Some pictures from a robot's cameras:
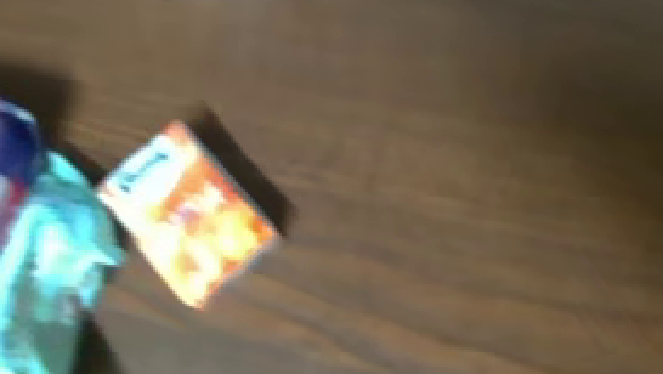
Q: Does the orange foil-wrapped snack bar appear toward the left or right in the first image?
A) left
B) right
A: A)
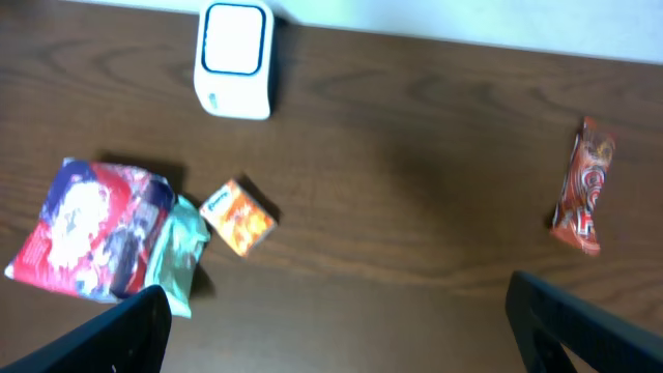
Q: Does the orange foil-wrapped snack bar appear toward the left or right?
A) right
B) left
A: A)
